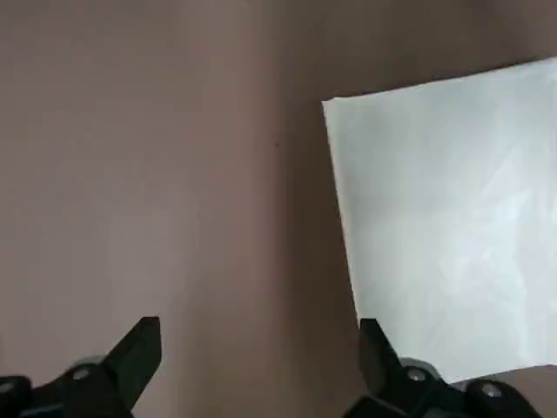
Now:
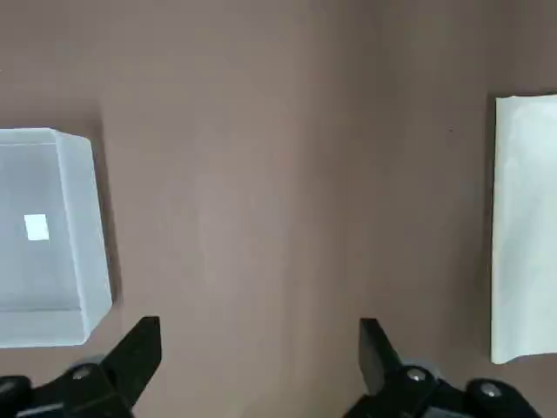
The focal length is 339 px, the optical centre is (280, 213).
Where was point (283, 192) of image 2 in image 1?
[85, 242]
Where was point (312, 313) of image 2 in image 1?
hidden
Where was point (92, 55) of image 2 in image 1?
out of view
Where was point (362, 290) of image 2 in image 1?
[203, 346]
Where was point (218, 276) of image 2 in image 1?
[21, 351]
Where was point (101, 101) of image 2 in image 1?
out of view
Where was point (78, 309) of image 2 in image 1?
out of view
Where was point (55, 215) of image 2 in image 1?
out of view
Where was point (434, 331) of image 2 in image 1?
[300, 383]
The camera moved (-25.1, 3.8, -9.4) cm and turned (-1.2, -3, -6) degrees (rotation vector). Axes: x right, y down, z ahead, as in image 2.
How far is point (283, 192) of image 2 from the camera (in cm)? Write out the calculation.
Same point in image 1: (85, 242)
Lens distortion: small
With the camera's turn undone = (85, 242) rotated by (1.2, 3, 6) degrees = (107, 215)
Shift in x = 107 - 283 = -176 px
Pixels from centre = 107 - 280 = -173 px
Depth = (focal length · move right - pixels from centre · move ahead) / shift = (339 · (-25.1) - (-173) · (-9.4)) / (-176) = (-8508.9 - 1626.2) / (-176) = -10135.1 / (-176) = 57.6 cm
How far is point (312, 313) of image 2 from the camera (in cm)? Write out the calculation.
Same point in image 1: hidden, so can't triangulate
Estimated depth ≈ 60.5 cm
